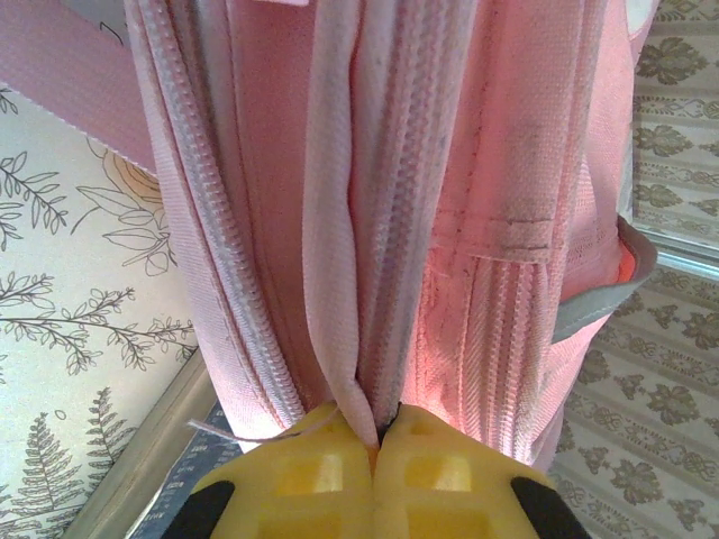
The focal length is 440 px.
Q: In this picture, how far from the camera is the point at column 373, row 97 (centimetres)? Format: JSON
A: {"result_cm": 7.1}
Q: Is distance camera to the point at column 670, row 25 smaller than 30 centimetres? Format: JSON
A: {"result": false}
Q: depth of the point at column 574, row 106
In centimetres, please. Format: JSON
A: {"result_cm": 9.2}
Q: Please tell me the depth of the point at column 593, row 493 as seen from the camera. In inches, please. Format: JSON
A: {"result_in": 28.3}
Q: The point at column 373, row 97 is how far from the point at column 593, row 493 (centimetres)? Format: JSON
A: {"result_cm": 85.0}
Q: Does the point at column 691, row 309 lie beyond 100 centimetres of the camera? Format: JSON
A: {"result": false}
